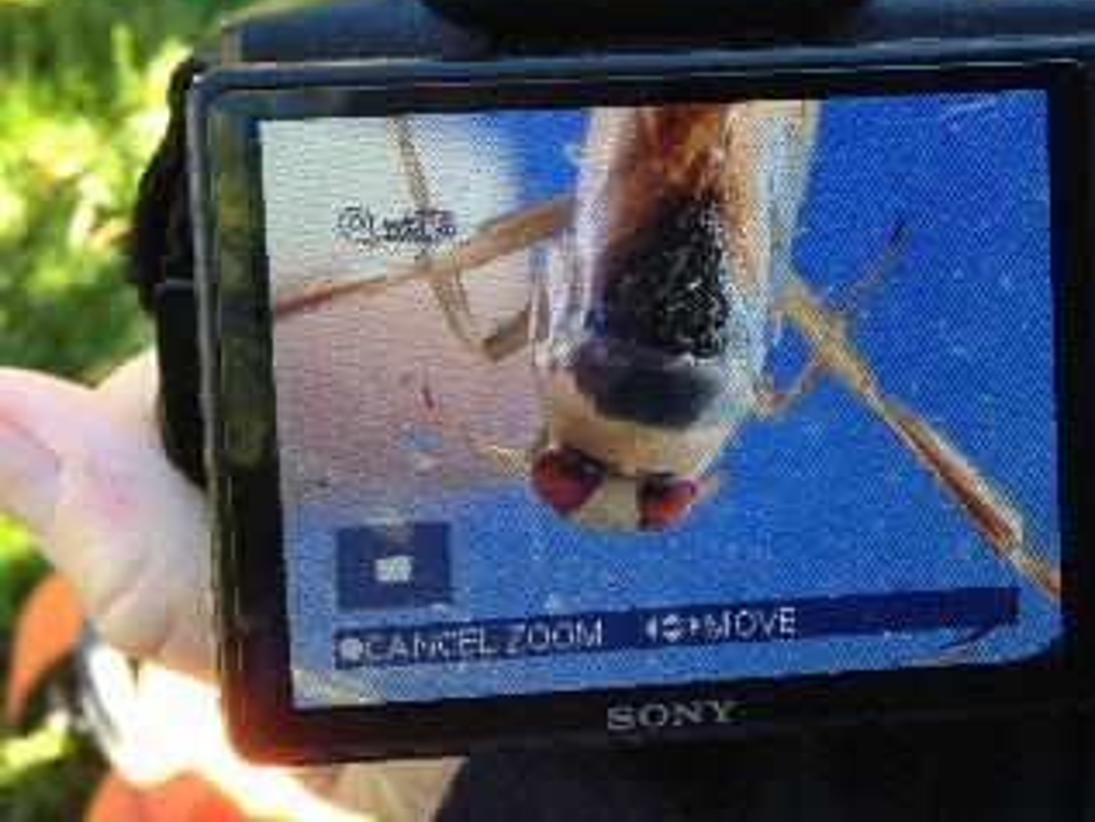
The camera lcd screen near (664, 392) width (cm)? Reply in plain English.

6.3 centimeters

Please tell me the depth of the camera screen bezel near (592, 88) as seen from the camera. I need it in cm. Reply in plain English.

Roughly 29.0 centimeters.

